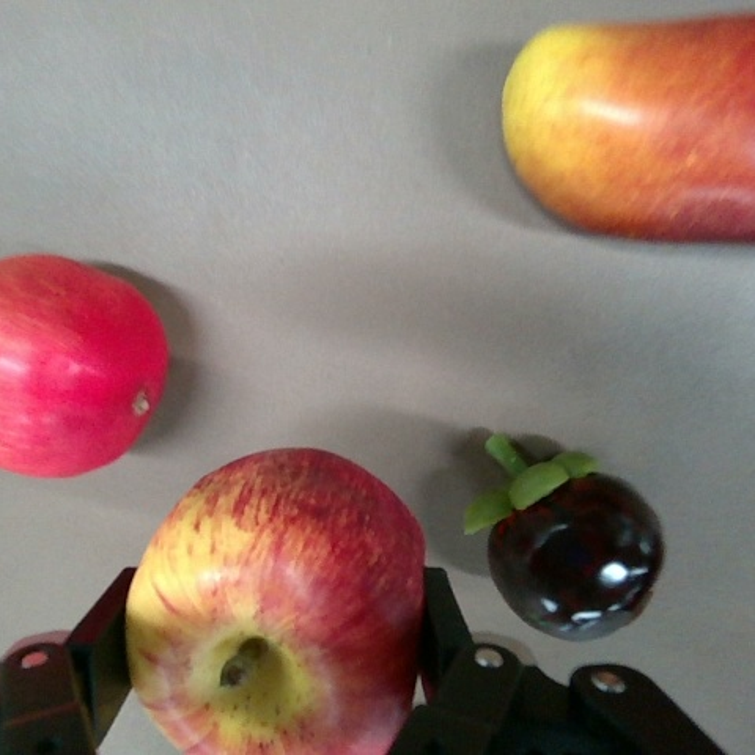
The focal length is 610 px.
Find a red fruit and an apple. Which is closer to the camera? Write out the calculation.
Red fruit: pixel (40, 360), depth ≈ 18.0 cm
Apple: pixel (274, 606), depth ≈ 11.5 cm
Depths: 11.5 < 18.0
Answer: apple
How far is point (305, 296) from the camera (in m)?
0.237
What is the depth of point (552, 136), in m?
0.177
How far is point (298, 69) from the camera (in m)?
0.216
